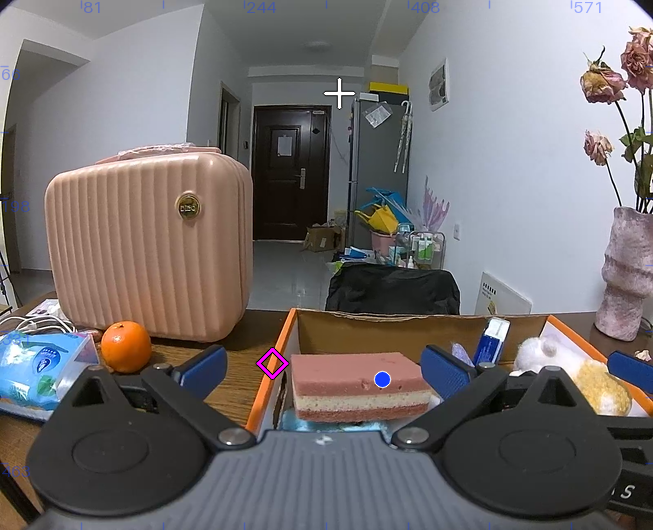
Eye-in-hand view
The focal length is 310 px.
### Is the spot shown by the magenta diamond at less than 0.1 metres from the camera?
no

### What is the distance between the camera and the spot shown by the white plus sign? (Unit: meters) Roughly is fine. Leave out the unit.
4.0

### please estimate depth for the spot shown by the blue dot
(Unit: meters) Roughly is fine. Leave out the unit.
0.2

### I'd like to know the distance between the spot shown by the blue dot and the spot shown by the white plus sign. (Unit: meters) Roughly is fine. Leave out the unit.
4.7

